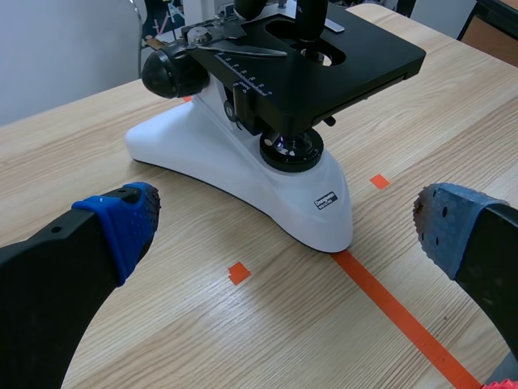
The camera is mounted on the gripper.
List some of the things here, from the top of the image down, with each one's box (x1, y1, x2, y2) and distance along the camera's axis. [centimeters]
1. white and black microscope: [125, 0, 426, 253]; 21.9 cm
2. orange tape strip: [370, 174, 390, 190]; 40.6 cm
3. orange tape strip: [332, 250, 482, 389]; 27.1 cm
4. orange tape strip: [229, 262, 251, 285]; 32.4 cm

